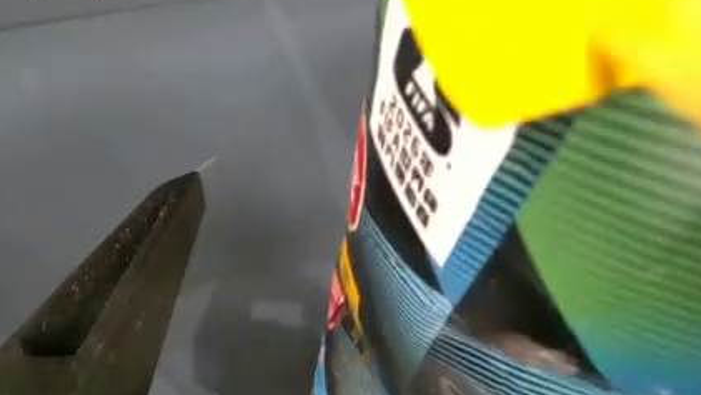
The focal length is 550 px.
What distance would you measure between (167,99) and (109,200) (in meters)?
0.061

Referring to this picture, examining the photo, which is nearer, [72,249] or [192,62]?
[72,249]

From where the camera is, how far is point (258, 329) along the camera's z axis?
0.708ft

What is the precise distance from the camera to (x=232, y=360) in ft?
0.682

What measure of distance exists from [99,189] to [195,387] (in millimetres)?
97

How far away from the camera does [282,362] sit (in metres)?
0.211

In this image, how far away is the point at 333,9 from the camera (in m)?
0.320

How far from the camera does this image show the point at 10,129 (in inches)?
9.76

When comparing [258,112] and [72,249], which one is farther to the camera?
[258,112]

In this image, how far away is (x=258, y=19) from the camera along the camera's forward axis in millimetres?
306

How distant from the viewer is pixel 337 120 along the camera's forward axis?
10.88 inches

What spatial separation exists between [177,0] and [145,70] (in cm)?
5.2

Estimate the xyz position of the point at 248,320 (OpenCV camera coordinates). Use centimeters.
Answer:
(-4.1, 5.0, 21.7)

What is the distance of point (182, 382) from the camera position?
20.1cm

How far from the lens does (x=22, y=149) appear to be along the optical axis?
0.243 meters

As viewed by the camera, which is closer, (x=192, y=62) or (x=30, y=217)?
(x=30, y=217)

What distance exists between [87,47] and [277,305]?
16.5 cm

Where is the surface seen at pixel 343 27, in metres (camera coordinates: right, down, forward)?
(-0.003, -0.095, 0.312)

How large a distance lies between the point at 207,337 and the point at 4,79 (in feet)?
0.527

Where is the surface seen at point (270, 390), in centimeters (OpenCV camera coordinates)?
(-3.0, 7.4, 20.4)

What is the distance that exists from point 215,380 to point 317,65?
6.68 inches
